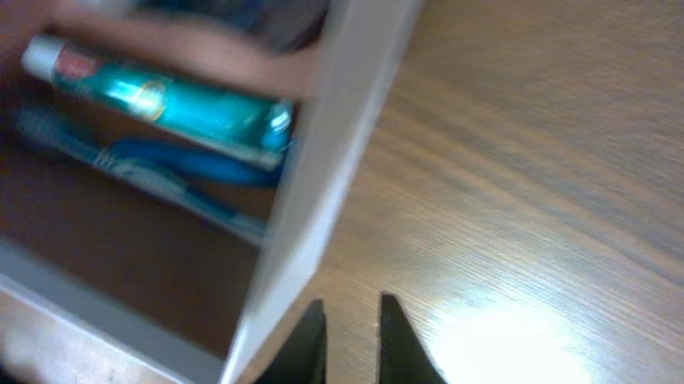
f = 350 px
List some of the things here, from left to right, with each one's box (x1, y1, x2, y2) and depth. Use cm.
1. blue toothbrush: [16, 106, 266, 246]; 19.8 cm
2. teal toothpaste tube: [22, 35, 293, 170]; 16.9 cm
3. dark blue plastic object: [107, 140, 282, 188]; 17.8 cm

